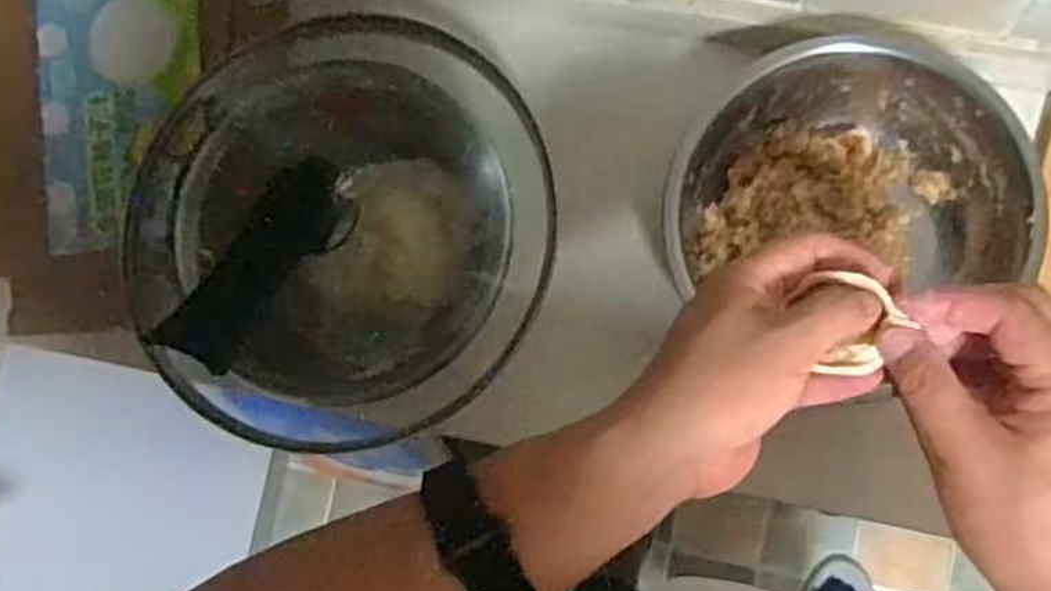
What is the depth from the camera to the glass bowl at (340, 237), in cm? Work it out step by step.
Edge pixels: (343, 14), (343, 458)
Physical span across the line of sight ~ 33.5 cm
Apparent span = 458 - 14 = 444 px
Focal length ~ 880 px
Distance = focal length * physical span / apparent span = 880 * 33.5 / 444 = 66.4 cm
